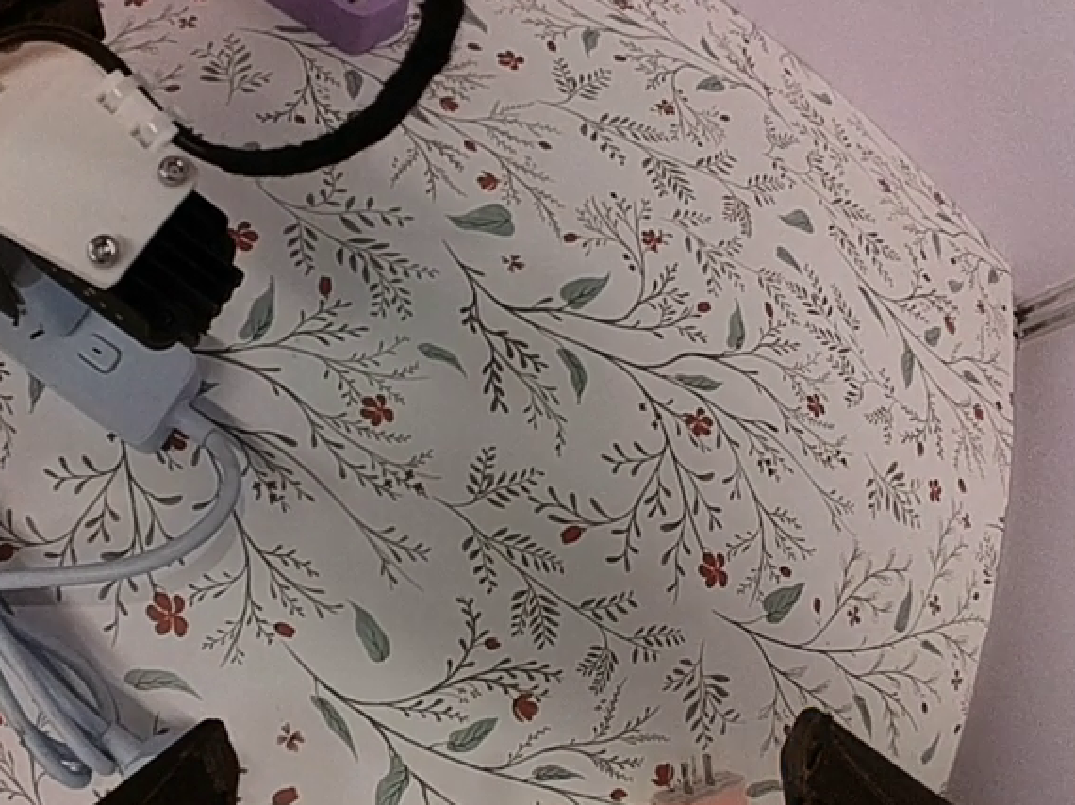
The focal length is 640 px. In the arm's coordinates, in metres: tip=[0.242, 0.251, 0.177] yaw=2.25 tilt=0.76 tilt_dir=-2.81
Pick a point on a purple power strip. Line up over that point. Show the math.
Purple power strip: at (355, 17)
Spot straight below the gripper: (384, 667)
Error right in the image ≈ -0.037 m
Error up in the image ≈ 0.317 m
Image right, in the arm's axes = (cos(yaw), sin(yaw)) = (cos(2.25), sin(2.25)) = (-0.628, 0.778)
Image up, in the arm's axes = (-sin(yaw), cos(yaw)) = (-0.778, -0.628)
Move = error right × image right + error up × image up = -0.037 × (-0.628, 0.778) + 0.317 × (-0.778, -0.628) = (-0.223, -0.228) m
Target = tip + move = (0.242, 0.251) + (-0.223, -0.228) = (0.019, 0.023) m
Length of the move = √((-0.223)² + (-0.228)²) = 0.319 m
Lined up before moving (within 0.02 m)? 0.319 ≥ 0.02, so no
